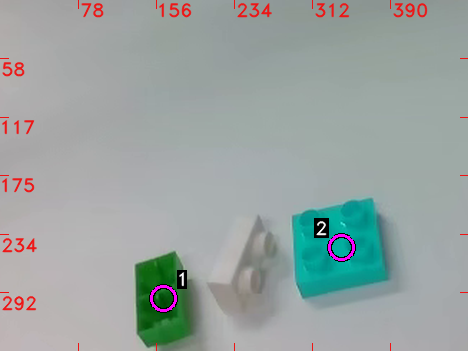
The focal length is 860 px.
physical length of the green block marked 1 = 3.2 cm
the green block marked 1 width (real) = 1.9 cm
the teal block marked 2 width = 3.3 cm
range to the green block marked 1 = 31.2 cm
